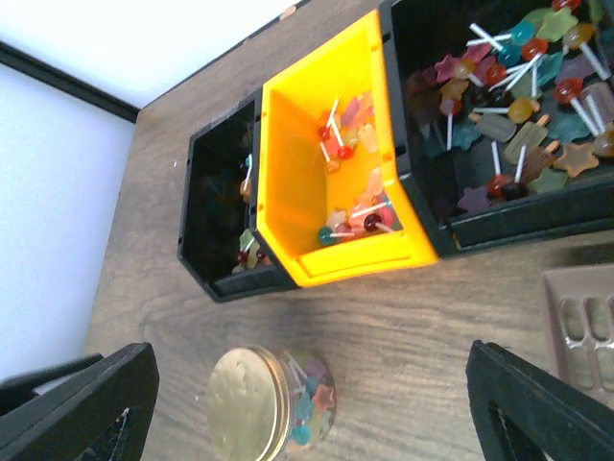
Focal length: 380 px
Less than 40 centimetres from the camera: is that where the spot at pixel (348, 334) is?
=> Yes.
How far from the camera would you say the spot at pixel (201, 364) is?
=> Around 0.431 metres.
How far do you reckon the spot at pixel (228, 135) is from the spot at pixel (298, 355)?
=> Best guess: 0.237 metres.
